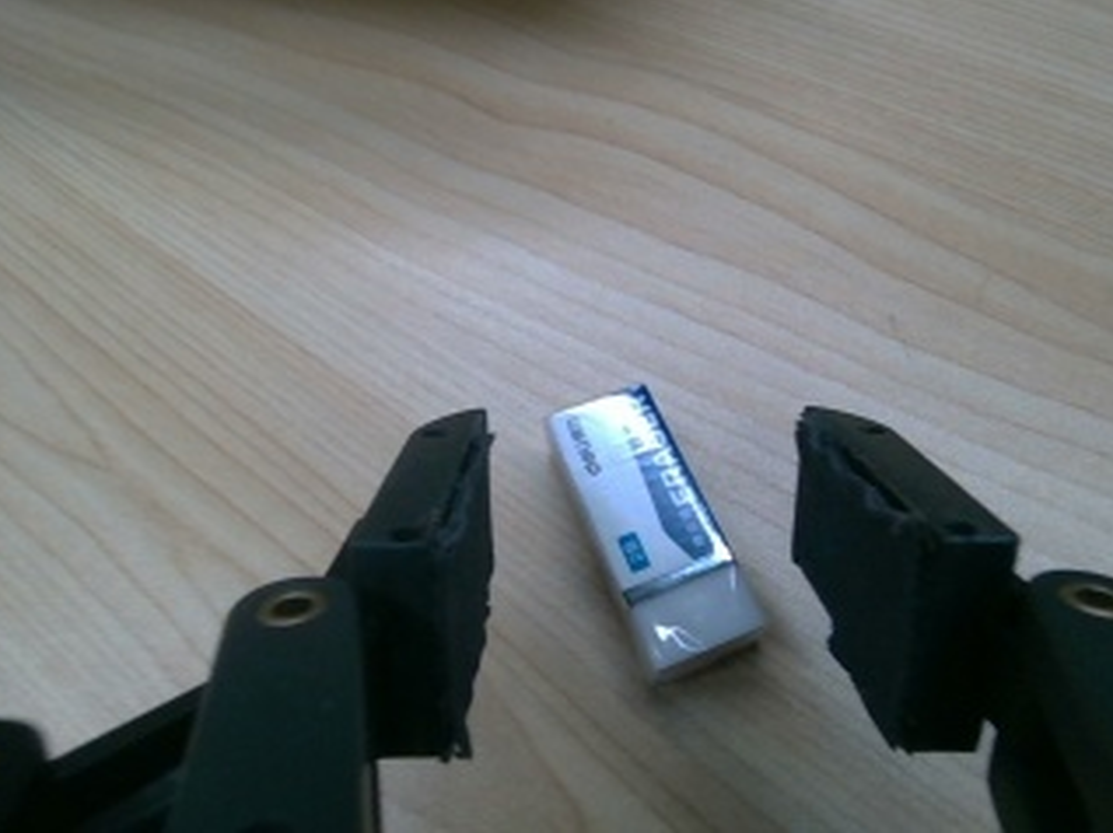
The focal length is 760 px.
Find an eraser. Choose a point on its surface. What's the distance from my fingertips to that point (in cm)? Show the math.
Where the fingertips would meet: pixel (639, 457), depth ≈ 11.2 cm
Eraser: pixel (652, 526), depth ≈ 11.2 cm
Forward = object depth − fingertip depth = 11.2 − 11.2 = 0.0 cm
Right of the fingertips ≈ 0.2 cm
Down from the fingertips ≈ 1.0 cm
Straight-line distance = √(forward² + right² + down²) = √(0.0² + 0.2² + 1.0²) = 1.0 cm
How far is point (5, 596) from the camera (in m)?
0.124
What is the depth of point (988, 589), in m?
0.069
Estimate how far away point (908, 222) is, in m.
0.153
